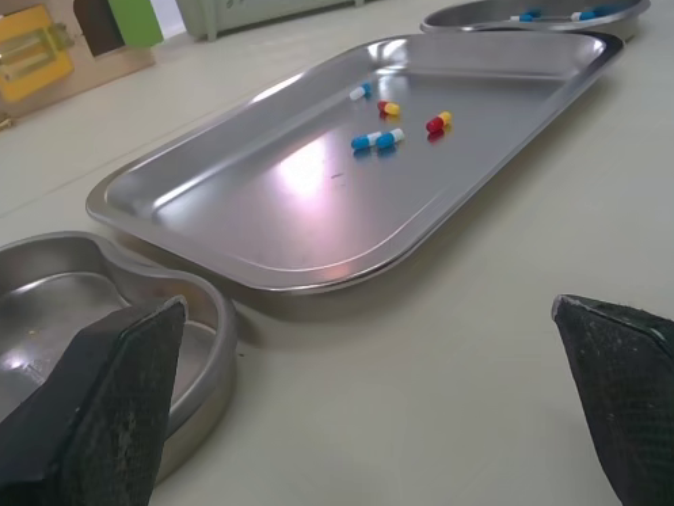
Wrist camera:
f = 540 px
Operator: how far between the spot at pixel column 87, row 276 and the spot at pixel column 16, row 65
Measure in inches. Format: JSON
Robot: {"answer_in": 16.1}
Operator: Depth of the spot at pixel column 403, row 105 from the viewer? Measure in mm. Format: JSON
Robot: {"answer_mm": 374}
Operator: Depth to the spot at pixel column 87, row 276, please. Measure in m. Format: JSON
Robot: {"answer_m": 0.248}
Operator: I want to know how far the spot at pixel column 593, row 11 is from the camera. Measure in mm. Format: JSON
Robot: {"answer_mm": 438}
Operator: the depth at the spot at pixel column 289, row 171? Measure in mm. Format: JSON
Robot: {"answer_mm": 319}
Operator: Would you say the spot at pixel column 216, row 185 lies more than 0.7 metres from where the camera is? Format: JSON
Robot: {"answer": false}
